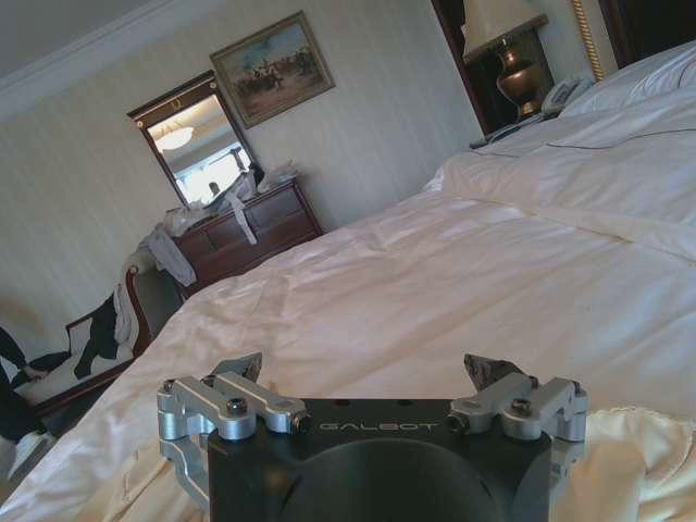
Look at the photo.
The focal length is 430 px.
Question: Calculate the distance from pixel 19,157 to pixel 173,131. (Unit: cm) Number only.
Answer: 126.2

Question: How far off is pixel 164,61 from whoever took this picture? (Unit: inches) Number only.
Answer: 130.1

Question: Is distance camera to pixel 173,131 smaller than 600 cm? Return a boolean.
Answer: True

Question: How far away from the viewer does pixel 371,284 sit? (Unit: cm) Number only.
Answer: 84.7

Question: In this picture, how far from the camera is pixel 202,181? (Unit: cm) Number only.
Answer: 347.5

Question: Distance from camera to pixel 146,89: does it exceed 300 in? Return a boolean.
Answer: False

